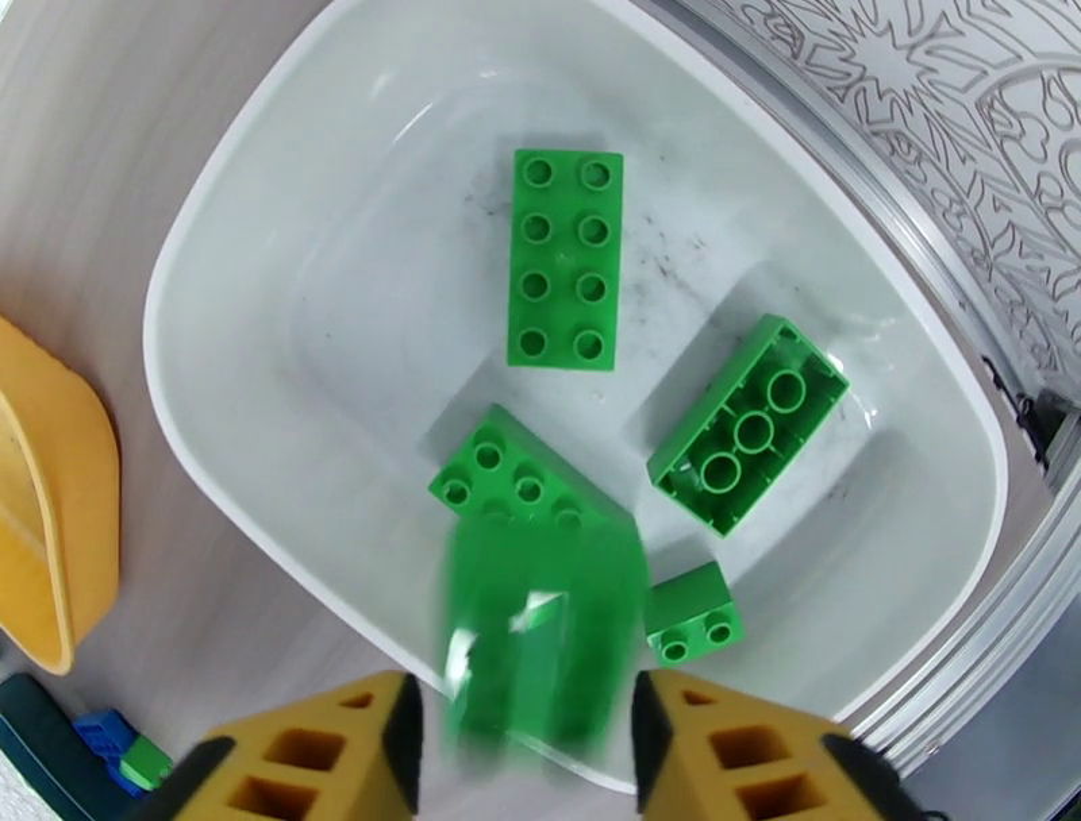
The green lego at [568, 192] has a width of 3 centimeters.
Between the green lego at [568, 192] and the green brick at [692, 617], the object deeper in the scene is the green brick.
